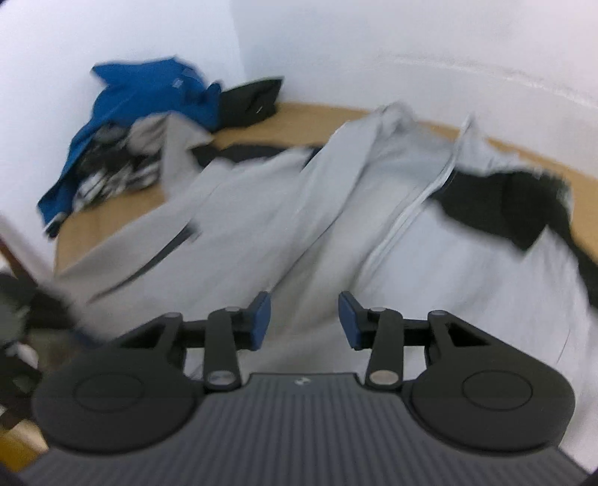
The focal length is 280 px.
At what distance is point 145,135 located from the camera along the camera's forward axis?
1.730 ft

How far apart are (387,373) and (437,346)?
2.2 centimetres

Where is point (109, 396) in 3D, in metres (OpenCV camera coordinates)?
(-0.045, 0.032, 0.046)

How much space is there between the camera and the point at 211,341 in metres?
0.078

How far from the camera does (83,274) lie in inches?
11.23

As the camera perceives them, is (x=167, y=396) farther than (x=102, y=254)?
No

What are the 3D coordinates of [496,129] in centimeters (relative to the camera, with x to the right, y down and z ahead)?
(42.9, -29.1, 45.9)

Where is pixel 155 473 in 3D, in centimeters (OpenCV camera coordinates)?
(-2.5, 3.6, 3.1)

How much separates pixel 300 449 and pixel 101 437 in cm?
4.0

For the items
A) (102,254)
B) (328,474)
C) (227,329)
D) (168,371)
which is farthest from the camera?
(102,254)

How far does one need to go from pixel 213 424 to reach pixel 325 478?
0.024 meters

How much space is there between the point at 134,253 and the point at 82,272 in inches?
3.32

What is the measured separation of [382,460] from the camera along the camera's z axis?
0.037 m

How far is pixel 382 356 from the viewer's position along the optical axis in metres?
0.070

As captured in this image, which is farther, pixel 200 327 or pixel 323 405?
pixel 200 327

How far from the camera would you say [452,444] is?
0.038m

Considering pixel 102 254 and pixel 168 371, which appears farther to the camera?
pixel 102 254

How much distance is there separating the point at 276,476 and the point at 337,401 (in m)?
0.022

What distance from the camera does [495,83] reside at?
397 mm

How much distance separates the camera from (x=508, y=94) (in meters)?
0.393

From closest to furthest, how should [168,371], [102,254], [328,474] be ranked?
[328,474]
[168,371]
[102,254]

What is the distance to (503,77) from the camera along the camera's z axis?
0.376m

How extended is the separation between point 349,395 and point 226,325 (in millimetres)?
50
